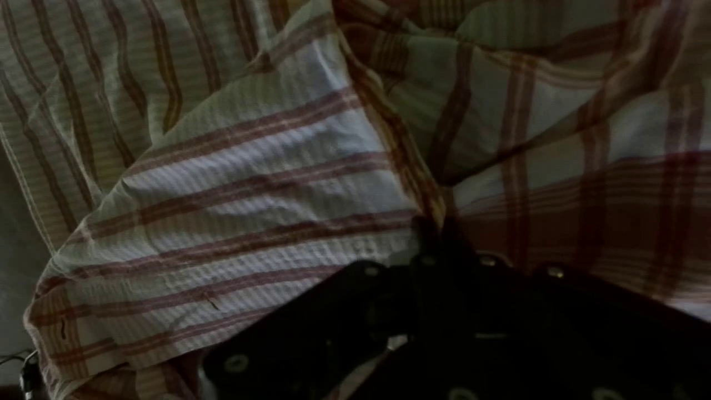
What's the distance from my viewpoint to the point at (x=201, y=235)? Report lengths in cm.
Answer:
about 21 centimetres
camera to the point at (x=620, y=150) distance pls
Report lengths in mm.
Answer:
about 151 millimetres
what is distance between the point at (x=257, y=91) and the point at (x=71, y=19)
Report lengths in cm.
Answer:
about 16 centimetres
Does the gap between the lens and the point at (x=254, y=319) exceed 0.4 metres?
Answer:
nope
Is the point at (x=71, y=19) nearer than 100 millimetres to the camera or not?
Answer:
nope
